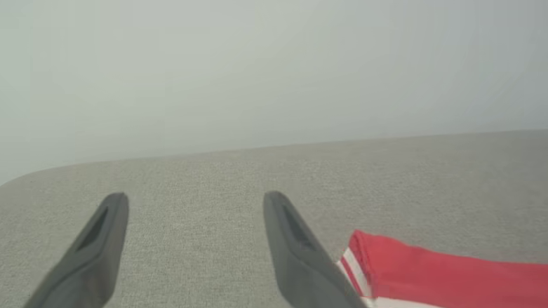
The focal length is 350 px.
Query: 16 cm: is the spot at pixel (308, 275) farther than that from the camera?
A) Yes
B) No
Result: B
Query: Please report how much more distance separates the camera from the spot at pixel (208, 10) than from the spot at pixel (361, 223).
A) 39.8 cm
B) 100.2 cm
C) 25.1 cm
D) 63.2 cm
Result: C
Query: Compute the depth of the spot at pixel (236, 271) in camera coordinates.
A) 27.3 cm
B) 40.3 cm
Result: A
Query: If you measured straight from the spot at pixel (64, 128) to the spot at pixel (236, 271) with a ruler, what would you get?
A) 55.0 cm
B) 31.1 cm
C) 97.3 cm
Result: A
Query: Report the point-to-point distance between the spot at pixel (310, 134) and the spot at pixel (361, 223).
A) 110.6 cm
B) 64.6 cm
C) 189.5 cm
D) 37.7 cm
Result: D
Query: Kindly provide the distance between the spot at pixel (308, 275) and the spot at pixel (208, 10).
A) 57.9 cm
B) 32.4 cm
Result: A
